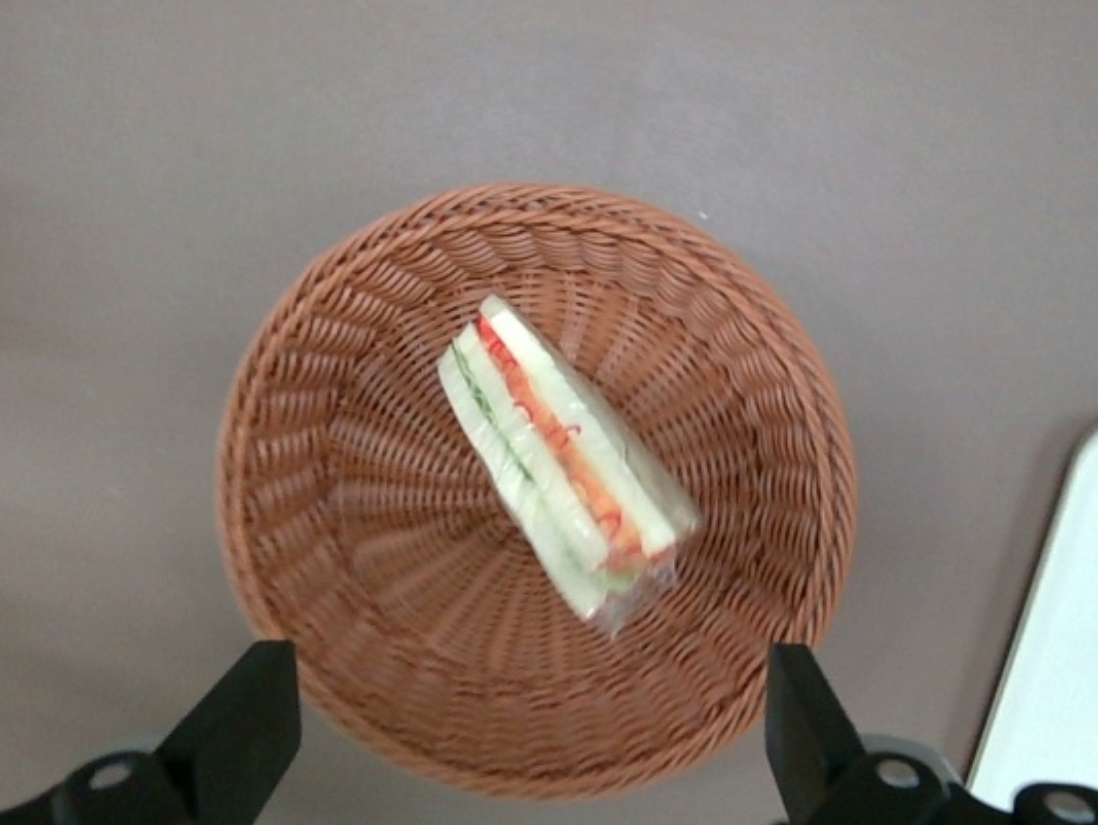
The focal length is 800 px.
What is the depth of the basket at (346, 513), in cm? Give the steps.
True size: about 28.9 cm
Edges: (346, 727), (723, 249)
Size in the image = sqrt((723 - 346)^2 + (727 - 249)^2) = 609 px
Distance = focal length * true size / size in the image = 800 * 28.9 / 609 = 38.0 cm
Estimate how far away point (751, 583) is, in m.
0.398
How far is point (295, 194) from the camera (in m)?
0.396
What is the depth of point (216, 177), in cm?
39.5
